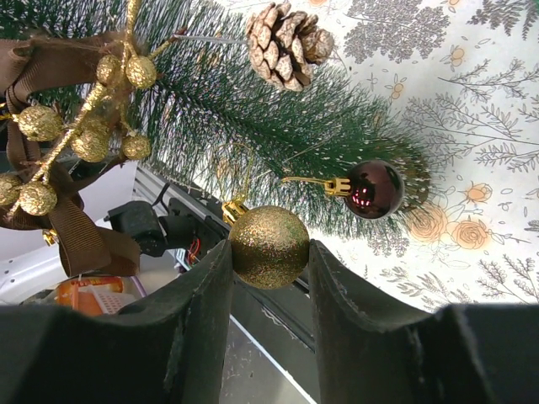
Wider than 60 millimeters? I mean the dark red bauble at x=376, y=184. no
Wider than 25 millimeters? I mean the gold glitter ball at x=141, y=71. no
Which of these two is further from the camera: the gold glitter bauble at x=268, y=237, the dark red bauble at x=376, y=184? the dark red bauble
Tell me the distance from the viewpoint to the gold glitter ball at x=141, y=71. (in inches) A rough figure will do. 5 inches
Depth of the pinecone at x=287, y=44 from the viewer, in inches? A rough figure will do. 6 inches
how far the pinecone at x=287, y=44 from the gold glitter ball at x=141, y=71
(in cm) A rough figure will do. 6 centimeters
